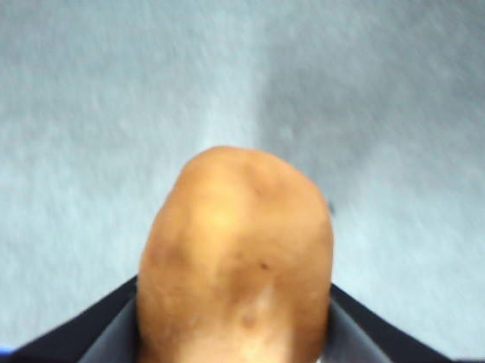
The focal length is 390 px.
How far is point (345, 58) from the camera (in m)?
0.20
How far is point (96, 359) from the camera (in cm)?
8.5
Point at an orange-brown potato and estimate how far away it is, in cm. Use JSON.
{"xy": [236, 268], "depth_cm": 8.7}
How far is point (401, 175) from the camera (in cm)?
20.8
